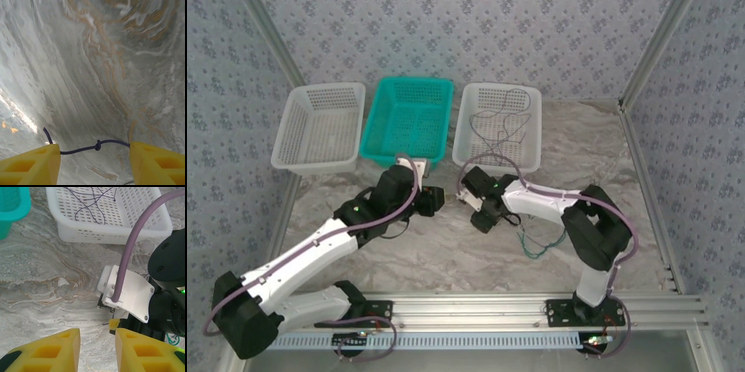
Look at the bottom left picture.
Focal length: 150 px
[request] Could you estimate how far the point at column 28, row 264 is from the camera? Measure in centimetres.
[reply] Close to 28.4 centimetres.
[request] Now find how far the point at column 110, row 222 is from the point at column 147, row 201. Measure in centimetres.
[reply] I'd say 10.3 centimetres.
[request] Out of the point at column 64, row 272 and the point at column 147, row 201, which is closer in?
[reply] Pretty sure it's the point at column 64, row 272.
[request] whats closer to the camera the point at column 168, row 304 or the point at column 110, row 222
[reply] I'd say the point at column 168, row 304.
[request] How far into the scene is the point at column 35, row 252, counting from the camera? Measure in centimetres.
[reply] I'd say 29.6 centimetres.
